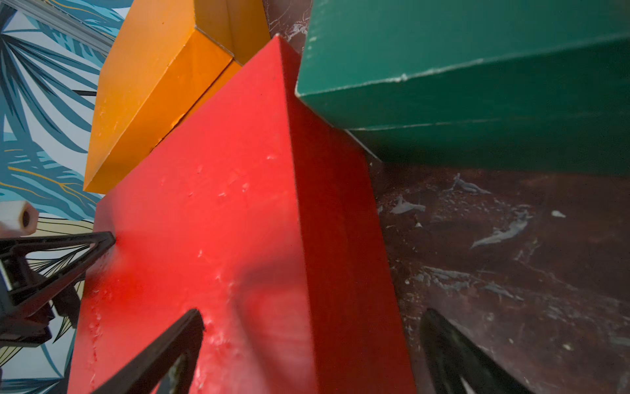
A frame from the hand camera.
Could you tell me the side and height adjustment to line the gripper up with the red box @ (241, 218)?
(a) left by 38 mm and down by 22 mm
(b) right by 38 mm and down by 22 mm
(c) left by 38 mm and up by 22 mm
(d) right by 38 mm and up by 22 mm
(c) left by 38 mm and up by 22 mm

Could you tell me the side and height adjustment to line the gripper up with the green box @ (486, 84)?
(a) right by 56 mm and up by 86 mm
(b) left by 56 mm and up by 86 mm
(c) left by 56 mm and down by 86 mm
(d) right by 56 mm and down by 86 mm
(a) right by 56 mm and up by 86 mm

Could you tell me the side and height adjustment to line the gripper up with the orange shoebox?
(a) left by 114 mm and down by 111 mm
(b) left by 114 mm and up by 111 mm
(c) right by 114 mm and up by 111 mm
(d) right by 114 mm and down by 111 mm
(b) left by 114 mm and up by 111 mm

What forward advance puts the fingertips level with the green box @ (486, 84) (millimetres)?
15 mm

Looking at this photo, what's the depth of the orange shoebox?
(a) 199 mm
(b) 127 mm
(a) 199 mm

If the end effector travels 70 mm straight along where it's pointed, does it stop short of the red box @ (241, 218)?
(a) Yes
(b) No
(b) No

